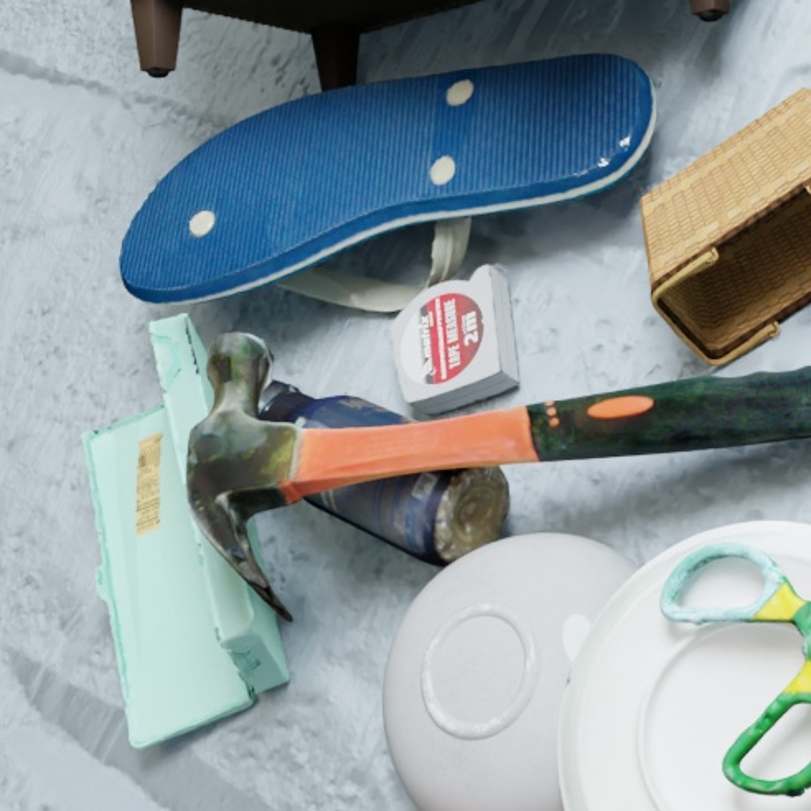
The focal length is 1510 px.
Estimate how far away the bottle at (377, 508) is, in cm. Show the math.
Edge pixels: (258, 412), (502, 534)
Actual size ≈ 12.7 cm
Size in the image = √((502 - 258)² + (534 - 412)²) = 273 px
Distance = focal length × actual size / size in the image = 1510 × 12.7 / 273 = 70.2 cm
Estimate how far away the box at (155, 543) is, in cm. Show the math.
Edge pixels: (152, 323), (248, 708)
Actual size ≈ 19.4 cm
Size in the image = √((248 - 152)² + (708 - 323)²) = 397 px
Distance = focal length × actual size / size in the image = 1510 × 19.4 / 397 = 73.8 cm
